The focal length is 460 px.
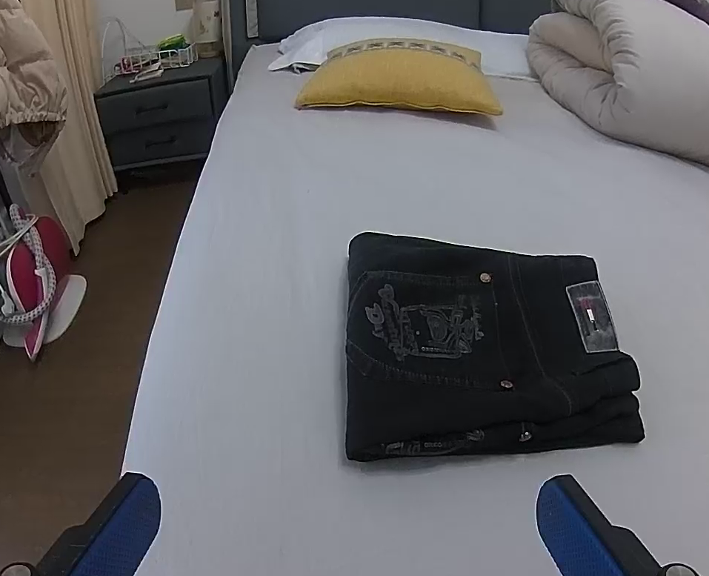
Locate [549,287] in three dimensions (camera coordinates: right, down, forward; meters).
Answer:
(0.160, -0.004, 0.356)

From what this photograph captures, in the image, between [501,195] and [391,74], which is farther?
[391,74]

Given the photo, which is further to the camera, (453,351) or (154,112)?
(154,112)

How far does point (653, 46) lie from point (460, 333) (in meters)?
0.909

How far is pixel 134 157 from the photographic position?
1.542 m

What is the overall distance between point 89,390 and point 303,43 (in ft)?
3.787

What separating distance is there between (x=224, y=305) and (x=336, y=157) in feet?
1.050

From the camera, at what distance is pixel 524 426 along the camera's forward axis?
10.09 inches

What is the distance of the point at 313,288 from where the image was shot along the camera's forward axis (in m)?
0.371

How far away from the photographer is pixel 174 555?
0.200 metres

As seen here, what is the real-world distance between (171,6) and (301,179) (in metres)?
1.557

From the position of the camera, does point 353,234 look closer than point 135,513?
No

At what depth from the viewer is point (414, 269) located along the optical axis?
37.3cm

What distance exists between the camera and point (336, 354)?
12.26 inches

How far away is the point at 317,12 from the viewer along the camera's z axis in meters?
1.474

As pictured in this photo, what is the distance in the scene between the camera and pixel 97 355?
3.740ft

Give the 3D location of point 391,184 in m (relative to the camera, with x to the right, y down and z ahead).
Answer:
(0.043, -0.123, 0.531)

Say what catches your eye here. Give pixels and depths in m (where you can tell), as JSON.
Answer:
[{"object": "red iron", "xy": [28, 284]}, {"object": "yellow pillow", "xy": [399, 89], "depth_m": 0.798}, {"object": "rolled white duvet", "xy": [658, 78]}, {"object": "nightstand", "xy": [154, 115], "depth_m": 1.436}]
